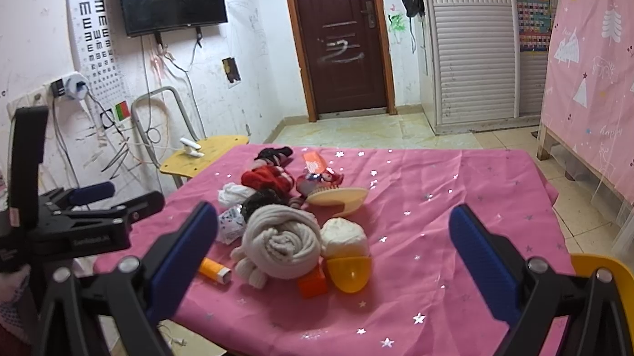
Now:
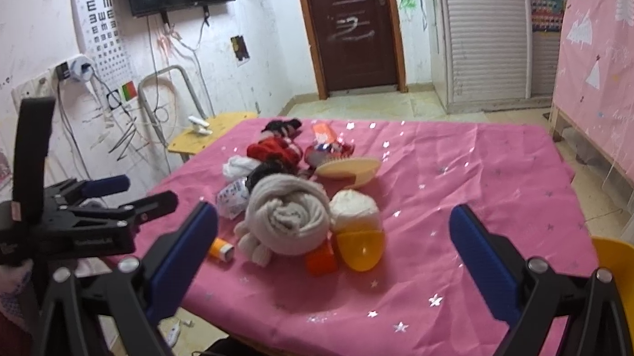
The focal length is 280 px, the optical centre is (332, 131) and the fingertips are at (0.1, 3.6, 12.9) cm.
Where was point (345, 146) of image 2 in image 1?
[334, 175]
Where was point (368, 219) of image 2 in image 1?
[356, 246]
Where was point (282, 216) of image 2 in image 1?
[277, 243]
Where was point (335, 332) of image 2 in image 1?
[327, 348]
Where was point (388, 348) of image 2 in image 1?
out of view
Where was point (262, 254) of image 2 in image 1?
[258, 277]
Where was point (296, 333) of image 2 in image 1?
[292, 348]
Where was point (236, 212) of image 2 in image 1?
[233, 238]
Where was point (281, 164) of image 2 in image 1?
[274, 192]
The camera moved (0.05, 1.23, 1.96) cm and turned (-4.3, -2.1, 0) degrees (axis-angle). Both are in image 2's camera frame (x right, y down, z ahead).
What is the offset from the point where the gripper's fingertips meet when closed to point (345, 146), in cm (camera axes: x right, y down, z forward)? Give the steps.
In image 1: (334, 175)
Lens distortion: small
Corrected for the turn = (334, 175) rotated by (4.3, 2.1, 0) degrees = (344, 154)
Shift in y = 154 - 146 = 8 px, too small to triangulate
Depth: about 34.1 cm
Right of the camera = (x - centre x) * depth / focal length = (345 - 332) * 34.1 / 280 = 1.6 cm
Down from the camera = (y - centre y) * depth / focal length = (146 - 131) * 34.1 / 280 = 1.8 cm
From the fingertips = (right, down, depth) - fingertips = (1.6, 1.8, 34.1) - (0.1, 3.6, 12.9) = (1.5, -1.8, 21.2) cm
Between the fingers? no
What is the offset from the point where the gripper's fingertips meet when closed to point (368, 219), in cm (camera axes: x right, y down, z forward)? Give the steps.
In image 1: (356, 246)
Lens distortion: small
Corrected for the turn = (356, 246) rotated by (4.3, 2.1, 0) degrees = (366, 223)
Shift in y = 223 - 219 = 4 px, too small to triangulate
Depth: about 22.7 cm
Right of the camera: about 3.0 cm
Down from the camera: about 7.5 cm
From the fingertips = (right, down, depth) - fingertips = (3.0, 7.5, 22.7) - (0.1, 3.6, 12.9) = (2.9, 3.9, 9.8) cm
Between the fingers? no
